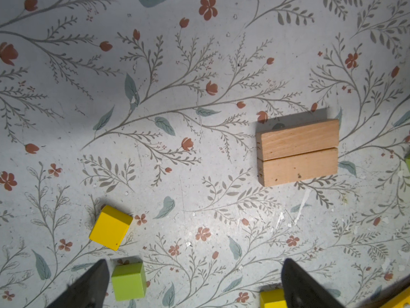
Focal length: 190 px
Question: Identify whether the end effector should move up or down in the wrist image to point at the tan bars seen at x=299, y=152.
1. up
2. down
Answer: 1.

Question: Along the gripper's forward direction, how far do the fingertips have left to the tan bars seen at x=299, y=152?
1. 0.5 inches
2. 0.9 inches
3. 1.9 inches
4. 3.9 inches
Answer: 4.

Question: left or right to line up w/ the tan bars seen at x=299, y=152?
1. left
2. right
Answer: 2.

